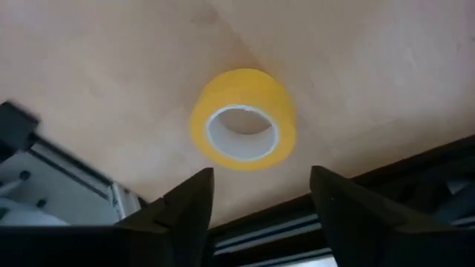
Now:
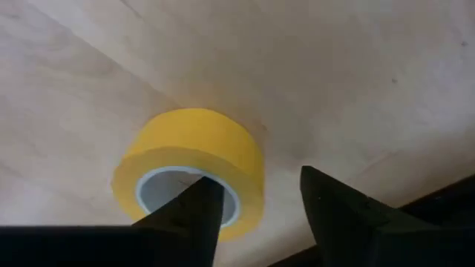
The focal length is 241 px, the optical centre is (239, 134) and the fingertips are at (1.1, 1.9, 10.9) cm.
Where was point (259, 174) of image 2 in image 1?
[293, 114]
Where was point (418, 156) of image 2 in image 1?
[414, 124]
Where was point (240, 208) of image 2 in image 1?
[278, 139]
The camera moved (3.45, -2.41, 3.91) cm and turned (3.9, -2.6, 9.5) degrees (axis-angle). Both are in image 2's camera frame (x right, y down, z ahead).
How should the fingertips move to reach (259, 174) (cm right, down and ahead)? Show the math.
In image 1: (293, 114)
Lens distortion: small
Without the rotation = (293, 114) rotated by (-3.9, 2.6, -9.5) degrees = (302, 121)
Disparity in y = 121 - 174 = -53 px
Pixels from centre = 121 - 134 = -13 px
Depth = (focal length * move down - pixels from centre * move ahead) / disparity = (241 * (-2.41) - (-13) * 3.91) / (-53) = (-580.81 - (-50.83)) / (-53) = -529.98 / (-53) = 10.0 cm
Right of the camera = (x - centre x) * depth / focal length = (259 - 239) * 10.0 / 241 = 0.8 cm
Down from the camera = (y - centre y) * depth / focal length = (174 - 134) * 10.0 / 241 = 1.7 cm
From the fingertips = (right, down, depth) - fingertips = (0.8, 1.7, 10.0) - (1.1, 1.9, 10.9) = (-0.3, -0.2, -0.9) cm
Between the fingers? yes
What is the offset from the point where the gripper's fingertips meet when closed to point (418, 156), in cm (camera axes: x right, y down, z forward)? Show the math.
In image 1: (414, 124)
Lens distortion: small
Without the rotation = (414, 124) rotated by (-3.9, 2.6, -9.5) degrees = (427, 110)
Disparity in y = 110 - 156 = -46 px
Pixels from centre = 110 - 134 = -24 px
Depth = (focal length * move down - pixels from centre * move ahead) / disparity = (241 * (-2.41) - (-24) * 3.91) / (-46) = (-580.81 - (-93.84)) / (-46) = -486.97 / (-46) = 10.6 cm
Right of the camera = (x - centre x) * depth / focal length = (418 - 239) * 10.6 / 241 = 7.9 cm
Down from the camera = (y - centre y) * depth / focal length = (156 - 134) * 10.6 / 241 = 1.0 cm
From the fingertips = (right, down, depth) - fingertips = (7.9, 1.0, 10.6) - (1.1, 1.9, 10.9) = (6.8, -0.9, -0.3) cm
Between the fingers? no
